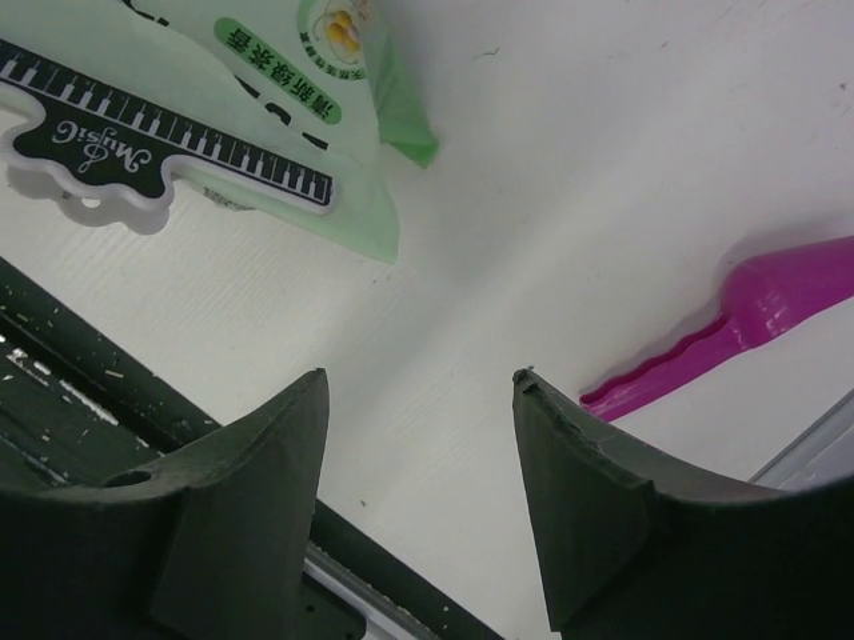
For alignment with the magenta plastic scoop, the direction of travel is right.
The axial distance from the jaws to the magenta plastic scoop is 13.5 centimeters.
